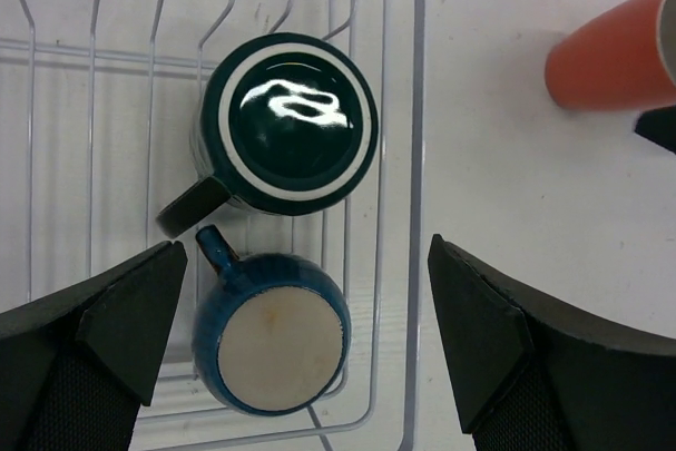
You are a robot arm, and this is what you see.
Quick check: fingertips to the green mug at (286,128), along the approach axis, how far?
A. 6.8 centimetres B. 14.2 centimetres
A
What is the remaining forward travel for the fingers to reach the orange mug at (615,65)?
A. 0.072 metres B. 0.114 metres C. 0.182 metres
C
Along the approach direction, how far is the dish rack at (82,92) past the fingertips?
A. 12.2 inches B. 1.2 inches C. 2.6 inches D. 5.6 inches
D
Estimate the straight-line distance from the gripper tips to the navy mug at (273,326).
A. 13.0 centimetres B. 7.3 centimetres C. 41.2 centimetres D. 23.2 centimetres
B
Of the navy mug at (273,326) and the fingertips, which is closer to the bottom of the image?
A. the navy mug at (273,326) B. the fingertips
A
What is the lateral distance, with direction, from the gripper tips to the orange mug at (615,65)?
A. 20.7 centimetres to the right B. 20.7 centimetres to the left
A
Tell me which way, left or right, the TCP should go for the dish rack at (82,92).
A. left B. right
A
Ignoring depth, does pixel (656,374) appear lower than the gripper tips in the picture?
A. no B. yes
B
